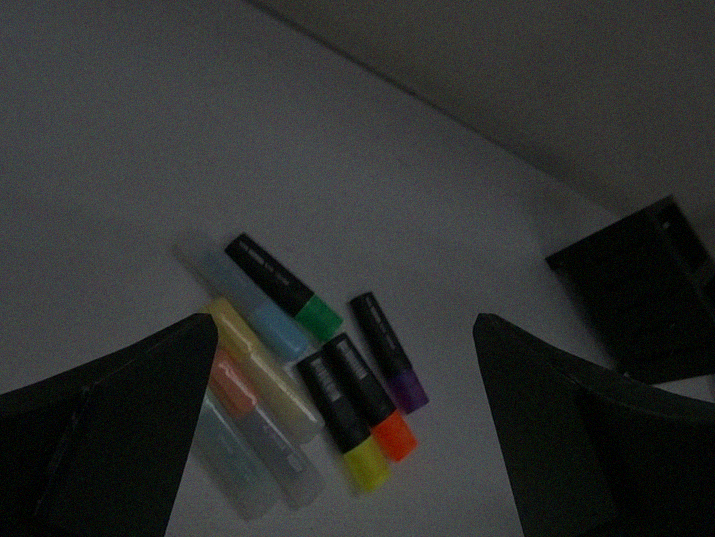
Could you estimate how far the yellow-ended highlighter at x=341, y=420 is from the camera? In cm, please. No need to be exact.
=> 31 centimetres.
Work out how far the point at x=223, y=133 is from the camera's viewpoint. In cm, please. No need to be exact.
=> 38 centimetres.
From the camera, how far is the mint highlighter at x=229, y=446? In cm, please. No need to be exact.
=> 27 centimetres.
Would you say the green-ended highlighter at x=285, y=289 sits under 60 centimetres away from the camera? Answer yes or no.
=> Yes.
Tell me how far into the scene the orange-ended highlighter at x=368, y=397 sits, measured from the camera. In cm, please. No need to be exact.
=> 33 centimetres.
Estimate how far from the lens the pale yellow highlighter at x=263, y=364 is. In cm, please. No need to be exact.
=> 30 centimetres.
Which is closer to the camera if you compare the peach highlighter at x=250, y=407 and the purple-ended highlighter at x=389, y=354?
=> The peach highlighter.
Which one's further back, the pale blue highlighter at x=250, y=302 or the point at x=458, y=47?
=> The point at x=458, y=47.
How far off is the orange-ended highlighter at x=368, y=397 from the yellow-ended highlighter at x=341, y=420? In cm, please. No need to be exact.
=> 3 centimetres.
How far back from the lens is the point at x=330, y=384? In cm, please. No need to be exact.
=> 32 centimetres.
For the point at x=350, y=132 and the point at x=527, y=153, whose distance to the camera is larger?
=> The point at x=527, y=153.
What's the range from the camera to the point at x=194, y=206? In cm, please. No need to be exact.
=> 34 centimetres.
